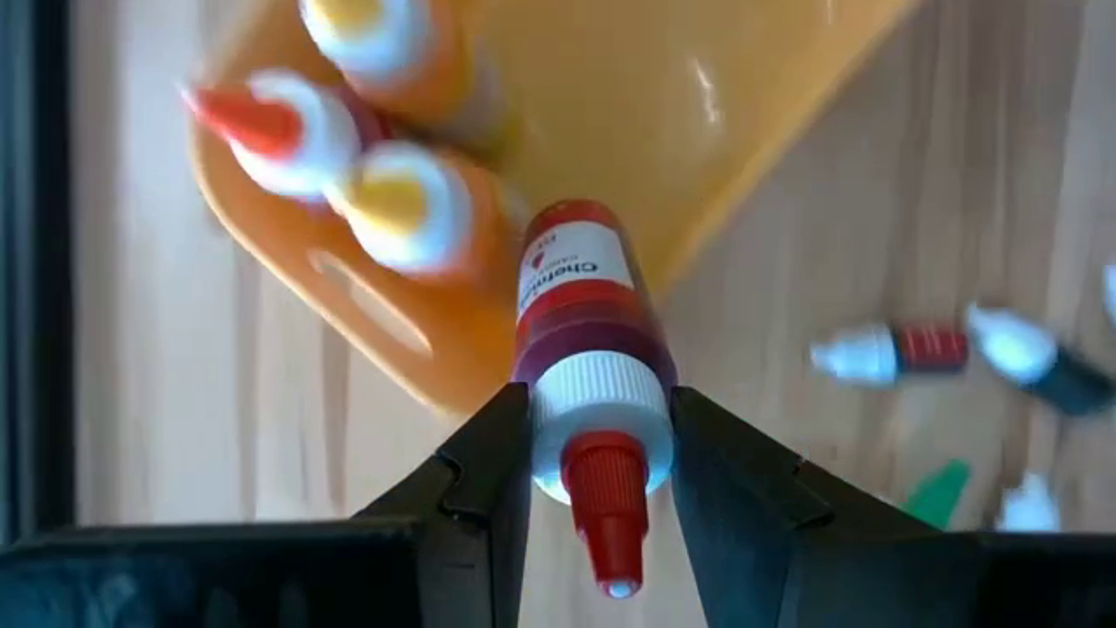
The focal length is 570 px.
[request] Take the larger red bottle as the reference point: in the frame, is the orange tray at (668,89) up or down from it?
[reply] up
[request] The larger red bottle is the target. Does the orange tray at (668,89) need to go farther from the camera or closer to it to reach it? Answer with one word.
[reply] closer
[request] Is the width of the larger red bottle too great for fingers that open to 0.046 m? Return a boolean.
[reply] false
